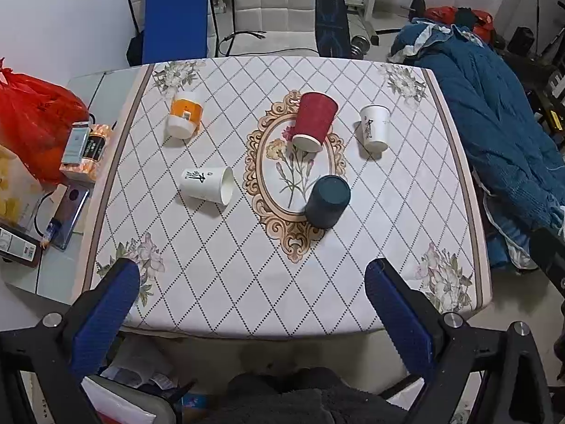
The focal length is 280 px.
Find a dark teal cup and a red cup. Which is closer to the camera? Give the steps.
Dark teal cup: pixel (327, 202), depth ≈ 42.8 cm
Red cup: pixel (314, 121), depth ≈ 54.3 cm
Depths: 42.8 < 54.3
Answer: dark teal cup
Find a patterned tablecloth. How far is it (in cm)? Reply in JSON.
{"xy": [203, 280], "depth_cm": 48.0}
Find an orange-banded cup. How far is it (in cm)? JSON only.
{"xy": [184, 117], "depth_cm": 57.4}
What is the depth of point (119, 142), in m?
0.633
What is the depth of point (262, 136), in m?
0.612
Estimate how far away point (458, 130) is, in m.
1.095
